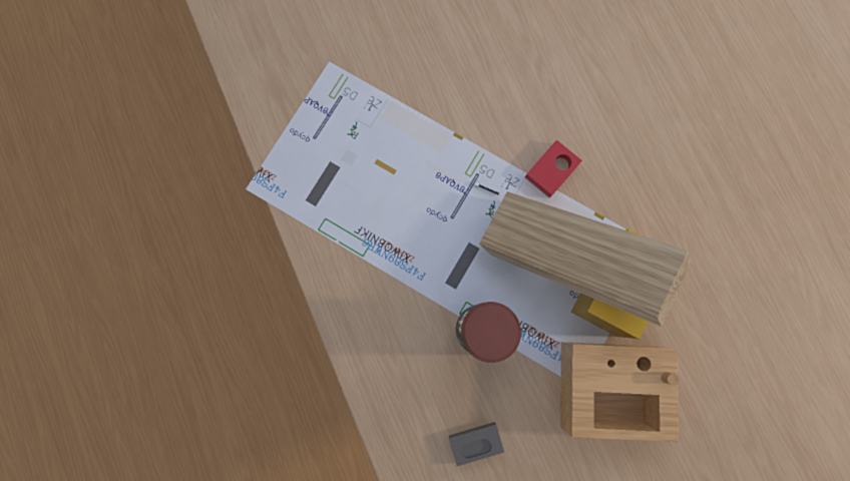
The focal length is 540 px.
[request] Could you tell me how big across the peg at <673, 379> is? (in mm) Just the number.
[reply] 13
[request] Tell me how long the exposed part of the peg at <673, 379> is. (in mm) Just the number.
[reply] 18
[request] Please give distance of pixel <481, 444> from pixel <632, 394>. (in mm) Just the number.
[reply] 203
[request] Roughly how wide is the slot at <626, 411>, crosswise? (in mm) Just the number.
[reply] 42
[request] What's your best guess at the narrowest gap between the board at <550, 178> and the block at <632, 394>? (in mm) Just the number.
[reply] 191
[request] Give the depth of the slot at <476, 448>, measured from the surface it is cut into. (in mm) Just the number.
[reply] 5
